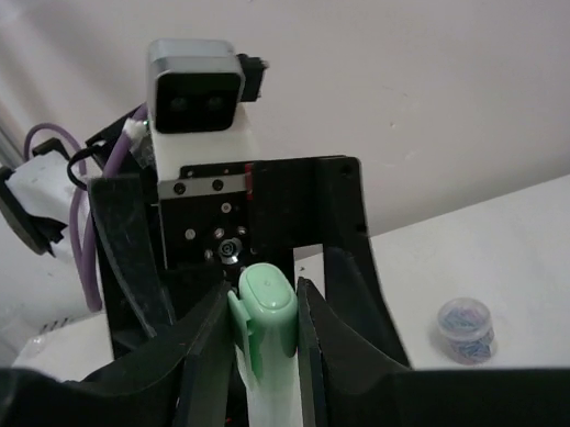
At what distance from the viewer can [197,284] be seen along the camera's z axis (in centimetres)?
22.2

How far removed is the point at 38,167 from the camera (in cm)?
46.3

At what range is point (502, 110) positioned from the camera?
0.70 m

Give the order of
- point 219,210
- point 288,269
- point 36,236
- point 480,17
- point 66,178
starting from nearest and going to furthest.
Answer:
point 219,210 → point 288,269 → point 66,178 → point 36,236 → point 480,17

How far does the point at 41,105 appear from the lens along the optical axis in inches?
28.69

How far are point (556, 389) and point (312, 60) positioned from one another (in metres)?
0.69

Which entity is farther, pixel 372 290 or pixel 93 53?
pixel 93 53

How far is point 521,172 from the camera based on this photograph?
0.74m

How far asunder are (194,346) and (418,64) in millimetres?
675

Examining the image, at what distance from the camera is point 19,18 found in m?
0.67

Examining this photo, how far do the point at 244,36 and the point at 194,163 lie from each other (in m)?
0.50

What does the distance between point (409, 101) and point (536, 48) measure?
195mm

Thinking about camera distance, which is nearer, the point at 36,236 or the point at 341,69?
the point at 36,236

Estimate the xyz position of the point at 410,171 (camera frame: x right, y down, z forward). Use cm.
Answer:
(21.6, -7.1, 75.4)

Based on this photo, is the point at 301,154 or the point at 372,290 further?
the point at 301,154

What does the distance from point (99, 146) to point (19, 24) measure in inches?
21.81

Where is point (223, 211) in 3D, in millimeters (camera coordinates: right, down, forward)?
(-32, -1, 230)

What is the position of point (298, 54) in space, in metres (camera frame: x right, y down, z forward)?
(0.020, -0.242, 0.672)

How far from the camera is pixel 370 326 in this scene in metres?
0.20

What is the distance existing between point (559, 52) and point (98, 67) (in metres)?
0.71

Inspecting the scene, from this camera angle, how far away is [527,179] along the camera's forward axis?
29.50 inches

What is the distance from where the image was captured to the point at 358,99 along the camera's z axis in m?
0.70

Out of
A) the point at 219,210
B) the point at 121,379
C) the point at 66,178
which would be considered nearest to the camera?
the point at 121,379
